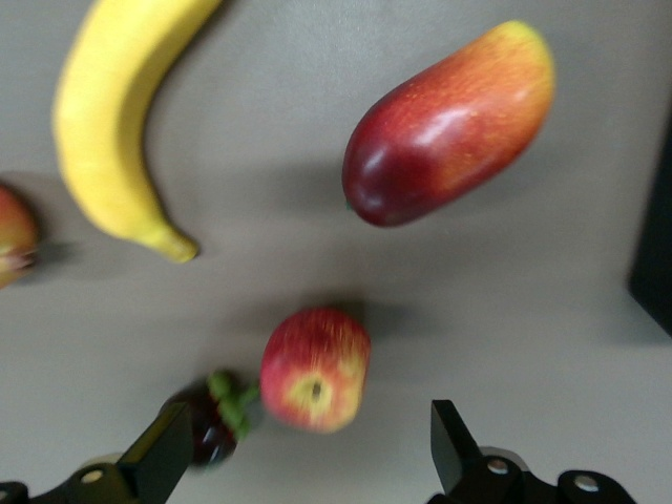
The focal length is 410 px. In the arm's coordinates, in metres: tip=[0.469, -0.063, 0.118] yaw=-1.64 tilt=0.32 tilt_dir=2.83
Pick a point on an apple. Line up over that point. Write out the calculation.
Apple: at (315, 368)
Where the gripper would land: (338, 276)
Offset right in the picture ≈ -0.008 m
Offset up in the picture ≈ -0.028 m
Picture right, in the arm's axes = (cos(yaw), sin(yaw)) = (cos(-1.64), sin(-1.64)) = (-0.069, -0.998)
Picture up, in the arm's axes = (-sin(yaw), cos(yaw)) = (0.998, -0.069)
Move = offset right * picture right + offset up * picture up = -0.008 * (-0.069, -0.998) + (-0.028) * (0.998, -0.069) = (-0.027, 0.010) m
New position = tip + move = (0.469, -0.063) + (-0.027, 0.010) = (0.442, -0.053) m
Length of the move = sqrt((-0.027)^2 + 0.010^2) = 0.029 m
Lined up already (within 0.02 m)? 0.029 >= 0.02, so no
